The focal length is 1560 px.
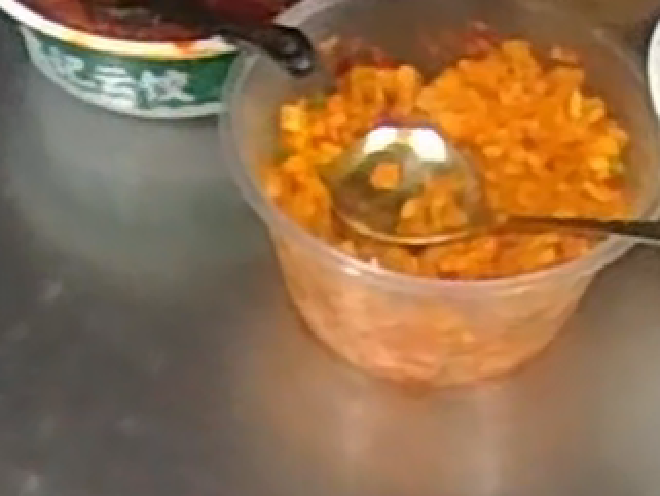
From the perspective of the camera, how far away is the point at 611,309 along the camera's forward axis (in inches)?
26.30

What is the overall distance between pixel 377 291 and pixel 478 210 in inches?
2.29

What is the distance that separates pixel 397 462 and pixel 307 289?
0.114m

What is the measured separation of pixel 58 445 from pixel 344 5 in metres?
0.219

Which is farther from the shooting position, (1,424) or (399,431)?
(399,431)

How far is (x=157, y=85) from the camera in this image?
677 millimetres

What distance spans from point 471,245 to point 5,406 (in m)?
0.193

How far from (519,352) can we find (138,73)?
0.680ft

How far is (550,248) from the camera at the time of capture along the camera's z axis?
58.7 cm

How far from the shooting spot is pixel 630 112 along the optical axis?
61.2cm

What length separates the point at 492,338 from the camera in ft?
1.917

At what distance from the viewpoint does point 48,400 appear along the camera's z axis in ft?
2.020

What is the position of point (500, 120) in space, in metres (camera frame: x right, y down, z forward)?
(0.071, -0.053, 0.645)

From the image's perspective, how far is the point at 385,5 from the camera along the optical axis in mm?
663

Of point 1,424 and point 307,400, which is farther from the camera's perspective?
point 307,400

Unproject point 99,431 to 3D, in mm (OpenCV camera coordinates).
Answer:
(-88, 70, 604)

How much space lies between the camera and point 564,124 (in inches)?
24.96

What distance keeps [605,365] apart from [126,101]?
23.8cm

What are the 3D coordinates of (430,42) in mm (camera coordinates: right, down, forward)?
(43, -88, 666)

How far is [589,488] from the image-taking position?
66.7 cm

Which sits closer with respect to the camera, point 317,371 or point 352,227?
point 352,227
